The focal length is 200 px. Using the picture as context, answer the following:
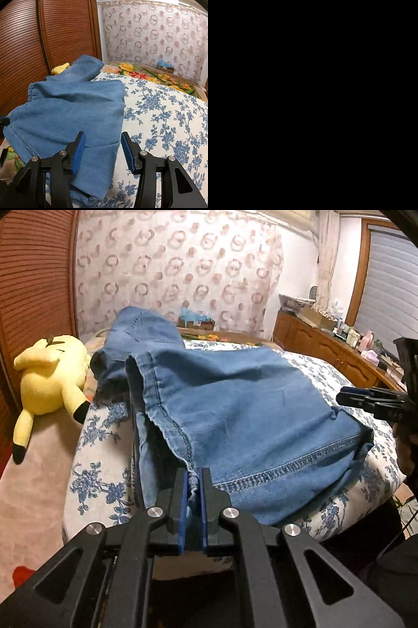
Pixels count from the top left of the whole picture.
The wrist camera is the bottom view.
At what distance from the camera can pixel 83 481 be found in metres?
0.16

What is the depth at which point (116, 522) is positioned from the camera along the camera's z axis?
138mm

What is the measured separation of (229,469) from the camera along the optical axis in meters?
0.14

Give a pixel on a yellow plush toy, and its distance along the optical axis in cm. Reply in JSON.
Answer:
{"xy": [50, 377], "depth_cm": 39.3}

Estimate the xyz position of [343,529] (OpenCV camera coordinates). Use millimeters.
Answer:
(164, 127, 171)

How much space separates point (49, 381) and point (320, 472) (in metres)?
0.58

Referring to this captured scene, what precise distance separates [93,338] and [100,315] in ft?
2.90

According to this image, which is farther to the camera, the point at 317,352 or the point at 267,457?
the point at 317,352

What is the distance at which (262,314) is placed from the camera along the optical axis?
1973mm

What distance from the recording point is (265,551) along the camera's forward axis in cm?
5.3

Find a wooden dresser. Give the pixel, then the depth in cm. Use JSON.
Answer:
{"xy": [327, 348], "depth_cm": 143.0}

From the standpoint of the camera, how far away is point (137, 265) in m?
1.39

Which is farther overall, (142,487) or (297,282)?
(297,282)

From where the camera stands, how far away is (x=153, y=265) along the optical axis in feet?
4.72

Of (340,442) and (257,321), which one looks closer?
(340,442)

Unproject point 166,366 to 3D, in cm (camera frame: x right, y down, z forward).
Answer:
(-4.0, -5.1, 18.6)

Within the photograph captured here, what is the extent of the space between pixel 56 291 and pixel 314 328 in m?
1.96

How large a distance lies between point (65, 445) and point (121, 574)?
20.07 inches

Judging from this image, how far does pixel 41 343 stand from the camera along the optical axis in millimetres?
443
